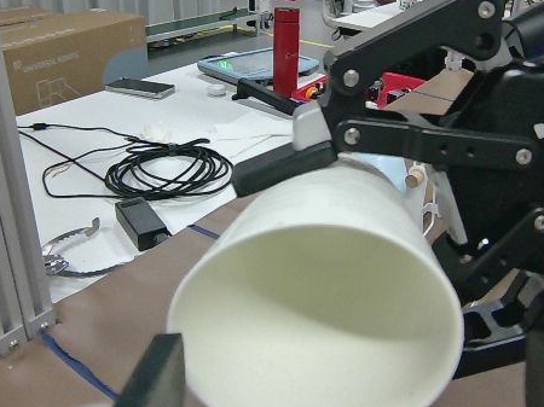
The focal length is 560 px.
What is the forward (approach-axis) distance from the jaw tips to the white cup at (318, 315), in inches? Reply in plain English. In the pointing direction, the distance still to close between the jaws and the white cup at (318, 315) is 1.0in.
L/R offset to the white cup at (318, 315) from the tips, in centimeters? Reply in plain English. The TCP must translate sideways to align with the white cup at (318, 315), by 1.2cm to the left.
